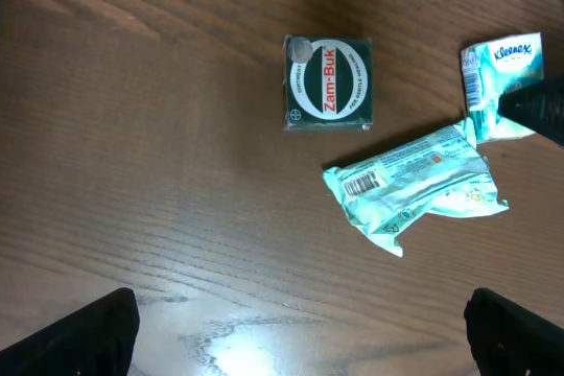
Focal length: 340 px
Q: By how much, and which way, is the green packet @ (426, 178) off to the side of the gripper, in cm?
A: Right 9.0 cm.
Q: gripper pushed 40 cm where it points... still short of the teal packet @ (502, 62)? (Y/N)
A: N.
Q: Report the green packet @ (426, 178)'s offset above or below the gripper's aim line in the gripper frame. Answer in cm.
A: Down 2.7 cm.
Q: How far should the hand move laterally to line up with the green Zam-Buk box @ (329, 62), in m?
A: Right 0.020 m.
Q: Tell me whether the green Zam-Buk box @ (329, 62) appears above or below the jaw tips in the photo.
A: Above.
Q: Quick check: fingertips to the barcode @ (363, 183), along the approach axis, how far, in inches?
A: Roughly 5.9 in.
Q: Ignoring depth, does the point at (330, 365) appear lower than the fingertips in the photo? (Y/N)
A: Y.
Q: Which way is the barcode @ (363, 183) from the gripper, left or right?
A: Right.
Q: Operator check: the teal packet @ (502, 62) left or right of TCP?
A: Right.
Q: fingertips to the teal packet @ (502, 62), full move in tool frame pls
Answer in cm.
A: Right 15.4 cm / up 4.6 cm / forward 20.2 cm.
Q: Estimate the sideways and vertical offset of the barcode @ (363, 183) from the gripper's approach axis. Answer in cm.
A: Right 4.6 cm / down 3.2 cm.
